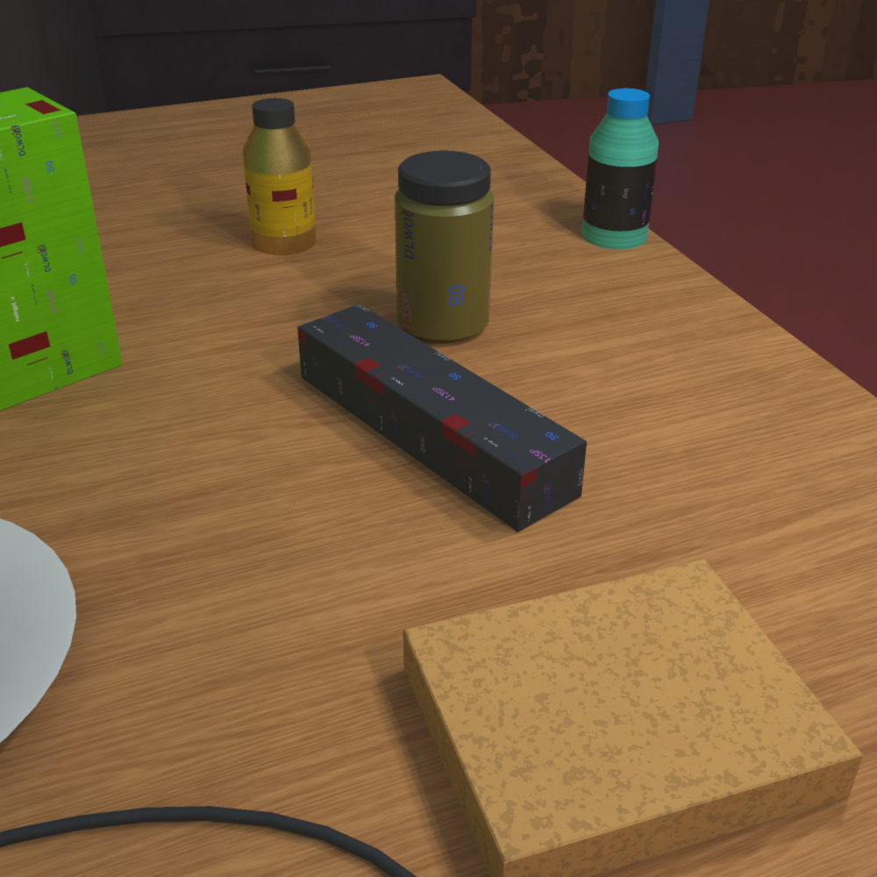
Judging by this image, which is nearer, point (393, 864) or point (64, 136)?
point (393, 864)

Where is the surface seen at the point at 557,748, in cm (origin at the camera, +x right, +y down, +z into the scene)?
(4.5, 11.8, 41.7)

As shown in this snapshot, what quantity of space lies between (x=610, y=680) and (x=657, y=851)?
0.069 metres

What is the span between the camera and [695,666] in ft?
1.484

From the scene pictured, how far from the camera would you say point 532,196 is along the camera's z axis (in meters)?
0.927

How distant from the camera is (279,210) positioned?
0.810 metres

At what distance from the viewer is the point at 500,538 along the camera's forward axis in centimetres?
55.9

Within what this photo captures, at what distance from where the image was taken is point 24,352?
64.7 centimetres

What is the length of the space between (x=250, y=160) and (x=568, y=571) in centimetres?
42.2

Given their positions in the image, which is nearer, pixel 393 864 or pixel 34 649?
pixel 393 864

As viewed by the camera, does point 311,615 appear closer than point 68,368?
Yes

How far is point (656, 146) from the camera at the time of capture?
0.809 m

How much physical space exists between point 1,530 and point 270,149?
0.367 m

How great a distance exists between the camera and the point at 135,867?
403 millimetres

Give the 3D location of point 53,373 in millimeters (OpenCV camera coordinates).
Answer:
(-234, -40, 666)

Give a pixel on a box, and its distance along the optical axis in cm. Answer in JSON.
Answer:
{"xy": [444, 416], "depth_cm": 58.3}

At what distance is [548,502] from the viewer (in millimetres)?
568

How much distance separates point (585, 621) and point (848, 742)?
0.114 meters
